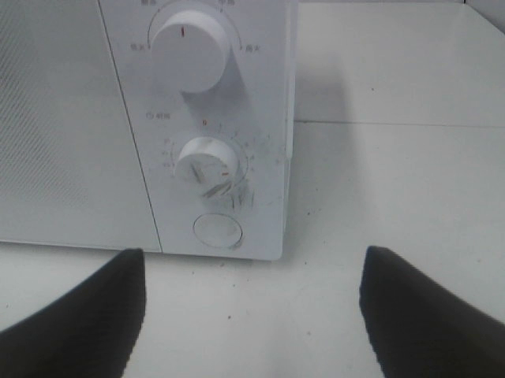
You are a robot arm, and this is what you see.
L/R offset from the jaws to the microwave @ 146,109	2.4 in left
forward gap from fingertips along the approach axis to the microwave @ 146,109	5.2 in
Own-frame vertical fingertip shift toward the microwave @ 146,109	up
